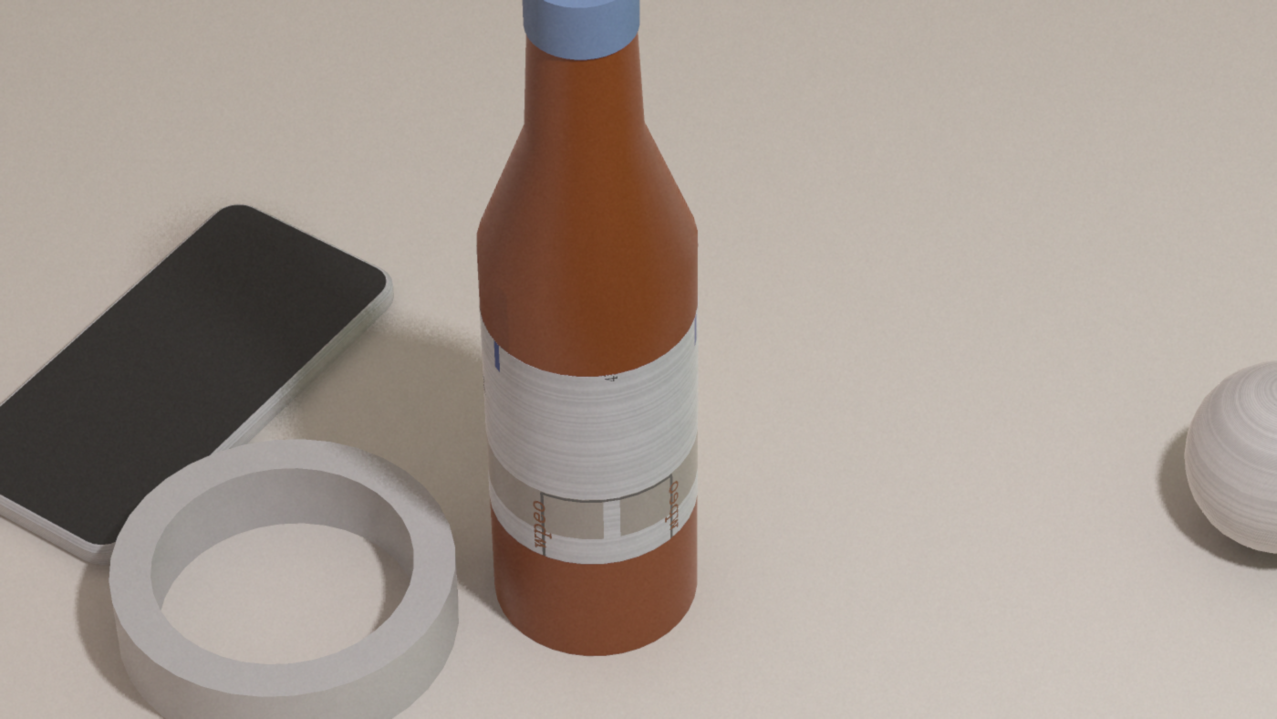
### how far past the bottle at (589, 349) is the phone at (179, 372), depth-wise
(1) 0.099 metres (2) 0.428 metres (3) 0.262 metres (4) 0.161 metres
4

### please estimate depth for point (771, 23)
(1) 1.314 metres (2) 0.693 metres
1

### Could you estimate how far point (159, 161) is from the camera?
(1) 1.267 metres (2) 0.280 metres (3) 0.596 metres (4) 2.696 metres
1

### Distance of point (17, 517) from the lens?
(1) 5.106 metres (2) 0.545 metres (3) 1.148 metres (4) 2.421 metres
3

### How far away from the viewer does point (447, 612) sit?
(1) 2.024 metres (2) 6.832 metres (3) 3.719 metres (4) 1.102 metres
4

### distance from camera to point (915, 655)?
(1) 2.091 metres (2) 1.113 metres (3) 0.592 metres
2

